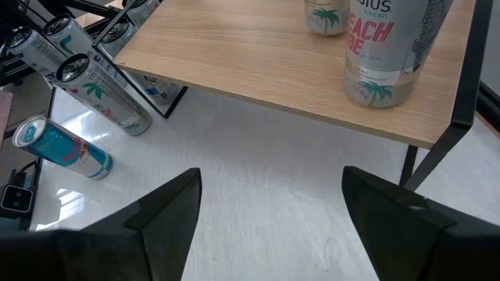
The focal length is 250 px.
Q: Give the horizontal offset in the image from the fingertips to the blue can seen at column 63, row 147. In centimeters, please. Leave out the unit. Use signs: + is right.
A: -28.3
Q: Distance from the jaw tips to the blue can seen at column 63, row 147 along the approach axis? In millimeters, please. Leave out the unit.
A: 246
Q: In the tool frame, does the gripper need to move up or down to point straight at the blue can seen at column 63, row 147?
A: down
